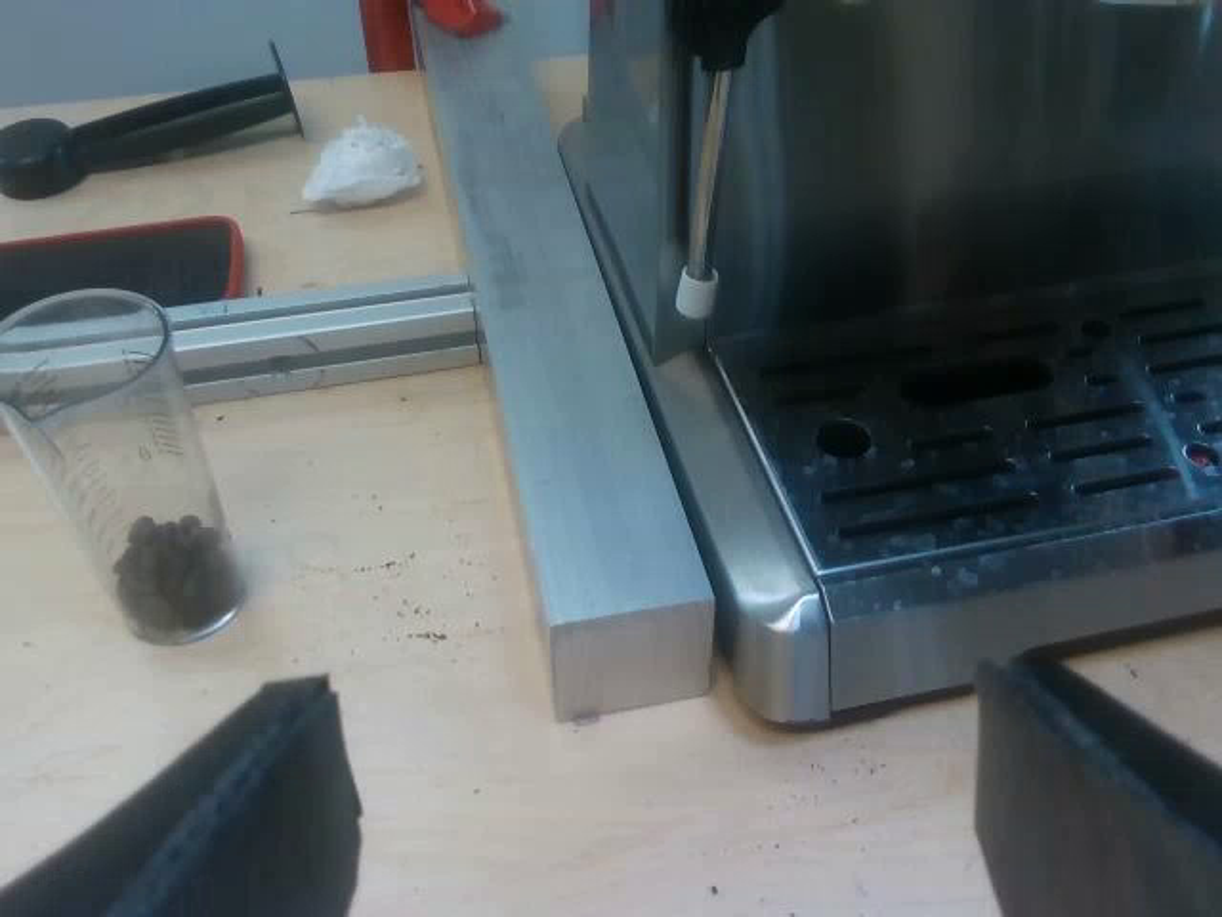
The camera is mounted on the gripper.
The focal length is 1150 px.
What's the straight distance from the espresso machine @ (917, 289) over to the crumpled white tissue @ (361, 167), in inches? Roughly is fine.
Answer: 11
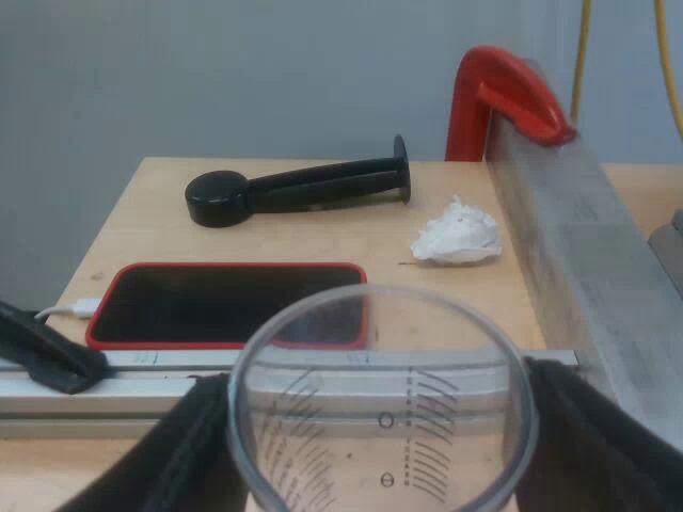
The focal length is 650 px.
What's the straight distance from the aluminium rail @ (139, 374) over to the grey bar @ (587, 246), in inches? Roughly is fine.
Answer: 9
